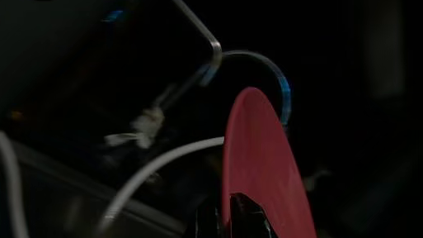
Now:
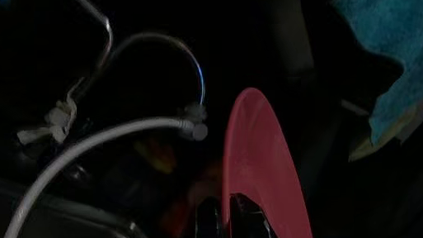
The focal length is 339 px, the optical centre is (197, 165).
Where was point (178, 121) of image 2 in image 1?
hidden
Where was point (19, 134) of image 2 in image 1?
[108, 137]
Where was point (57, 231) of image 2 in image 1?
[129, 232]
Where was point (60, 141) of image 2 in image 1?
[145, 148]
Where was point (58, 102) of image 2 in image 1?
[146, 110]
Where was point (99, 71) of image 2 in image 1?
[189, 85]
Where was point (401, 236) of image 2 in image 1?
out of view
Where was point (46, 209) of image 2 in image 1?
[123, 210]
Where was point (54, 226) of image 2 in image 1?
[127, 226]
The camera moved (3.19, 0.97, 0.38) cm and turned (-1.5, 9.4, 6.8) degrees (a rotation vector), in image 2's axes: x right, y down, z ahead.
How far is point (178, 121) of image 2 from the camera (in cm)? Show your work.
Match in image 1: hidden, so can't triangulate
Depth ≈ 50.5 cm
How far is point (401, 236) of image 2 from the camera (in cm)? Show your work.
Match in image 1: out of view, so can't triangulate
Depth ≈ 83.3 cm
